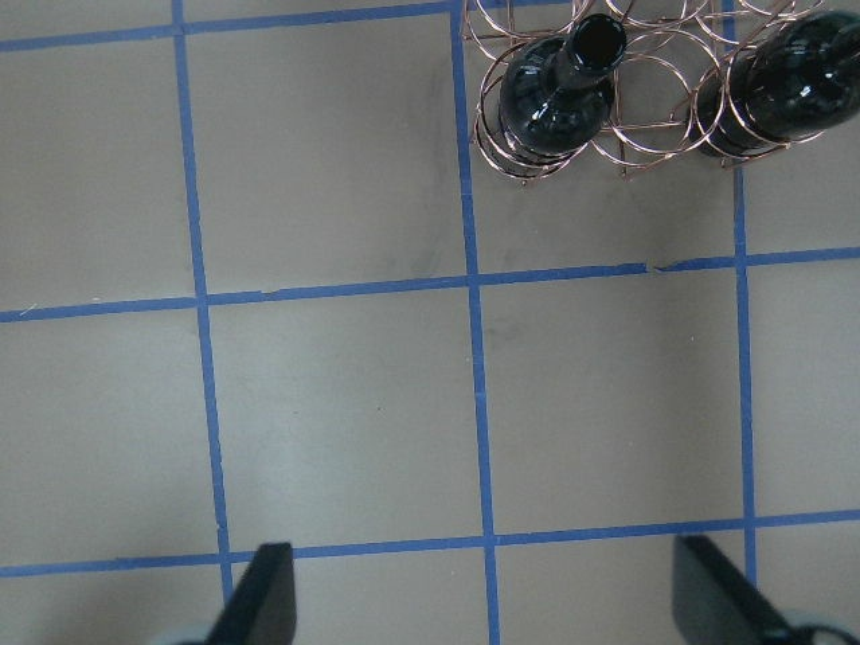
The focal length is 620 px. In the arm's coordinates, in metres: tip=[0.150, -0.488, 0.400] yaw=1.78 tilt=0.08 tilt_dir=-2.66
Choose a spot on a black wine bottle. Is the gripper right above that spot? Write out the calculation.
Black wine bottle: at (556, 97)
Where the gripper would land: (458, 380)
Offset right in the picture ≈ 0.057 m
Offset up in the picture ≈ 0.186 m
Picture right, in the arm's axes = (cos(yaw), sin(yaw)) = (cos(1.78), sin(1.78)) = (-0.208, 0.978)
Picture up, in the arm's axes = (-sin(yaw), cos(yaw)) = (-0.978, -0.208)
Move = offset right · picture right + offset up · picture up = 0.057 · (-0.208, 0.978) + 0.186 · (-0.978, -0.208) = (-0.194, 0.017) m
Goal = tip + move = (0.150, -0.488) + (-0.194, 0.017) = (-0.044, -0.471) m
Length of the move = √((-0.194)² + 0.017²) = 0.195 m
Lined up (within 0.02 m)? 0.195 ≥ 0.02, so no
